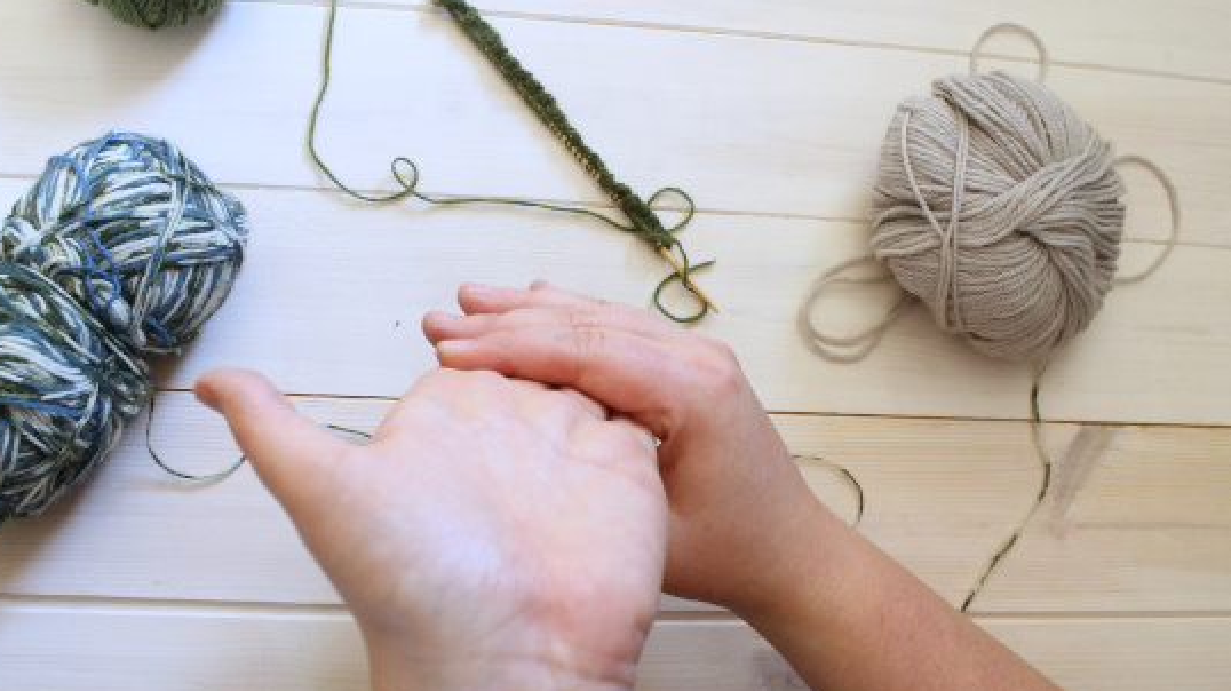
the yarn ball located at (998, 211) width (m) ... 0.100
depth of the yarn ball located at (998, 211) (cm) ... 44.3
